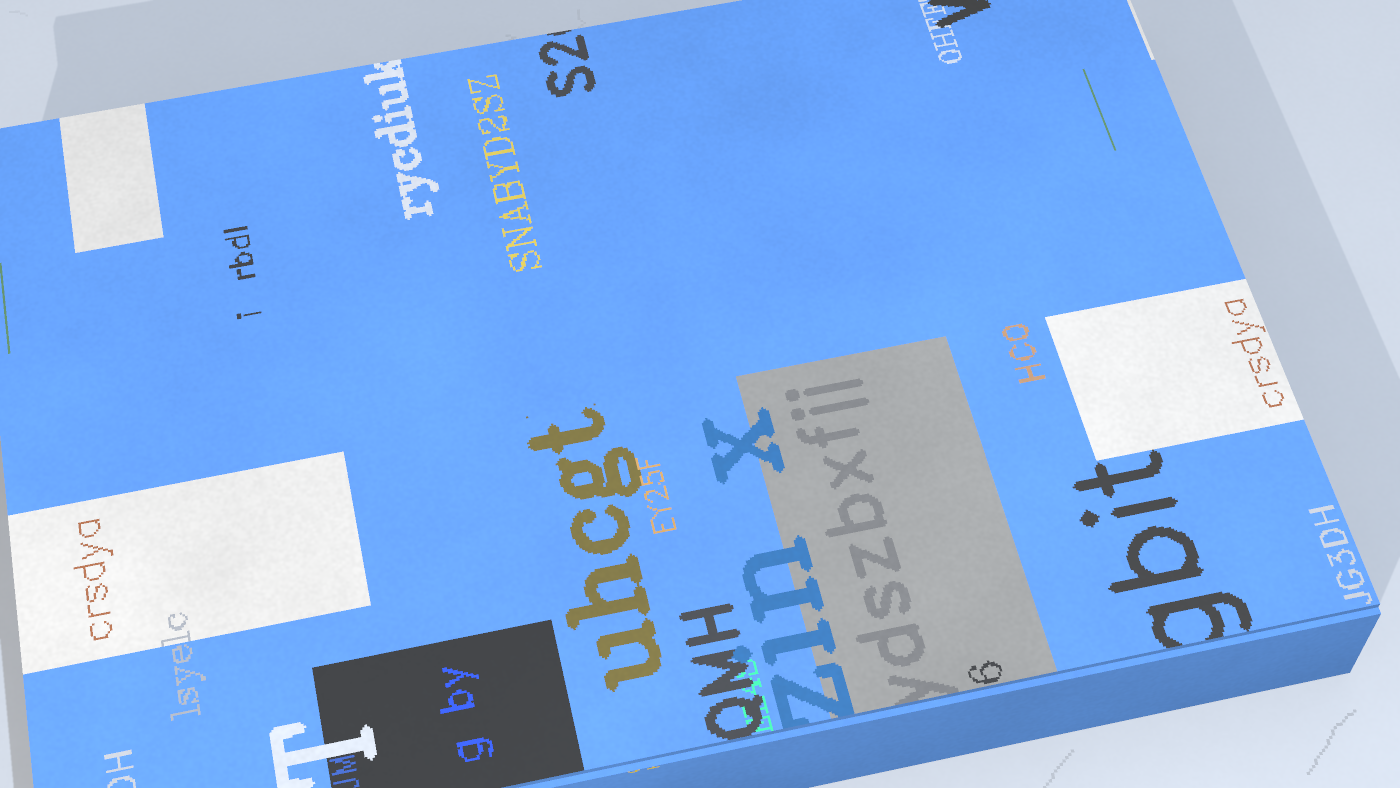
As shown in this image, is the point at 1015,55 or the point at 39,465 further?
the point at 1015,55

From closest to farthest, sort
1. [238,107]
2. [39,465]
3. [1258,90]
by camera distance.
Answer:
[39,465]
[238,107]
[1258,90]

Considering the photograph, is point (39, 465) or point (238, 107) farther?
point (238, 107)

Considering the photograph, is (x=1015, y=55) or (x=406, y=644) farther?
(x=1015, y=55)

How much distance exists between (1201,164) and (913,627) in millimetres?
107

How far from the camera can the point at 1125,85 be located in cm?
38.2

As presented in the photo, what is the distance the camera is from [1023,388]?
1.158 feet

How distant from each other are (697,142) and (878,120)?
1.09 inches

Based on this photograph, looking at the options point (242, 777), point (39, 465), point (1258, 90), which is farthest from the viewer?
point (1258, 90)

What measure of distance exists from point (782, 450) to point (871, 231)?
0.040 meters

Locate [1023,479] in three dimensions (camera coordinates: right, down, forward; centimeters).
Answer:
(4.5, 1.2, 34.5)

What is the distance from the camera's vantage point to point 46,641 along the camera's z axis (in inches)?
13.05

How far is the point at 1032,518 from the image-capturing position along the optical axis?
0.342 metres

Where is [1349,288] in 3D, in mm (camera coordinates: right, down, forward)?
(100, -16, 386)

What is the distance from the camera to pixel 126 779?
12.65 inches

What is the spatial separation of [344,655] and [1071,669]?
0.316 feet

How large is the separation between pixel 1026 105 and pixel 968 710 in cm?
9.9

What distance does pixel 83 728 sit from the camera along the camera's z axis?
1.066 ft

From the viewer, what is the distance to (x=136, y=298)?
360mm

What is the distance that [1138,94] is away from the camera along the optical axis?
0.381 meters

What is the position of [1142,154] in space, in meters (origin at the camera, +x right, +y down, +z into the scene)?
(0.066, -0.036, 0.375)

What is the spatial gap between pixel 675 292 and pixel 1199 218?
7.8 cm

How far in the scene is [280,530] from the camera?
34.1 cm
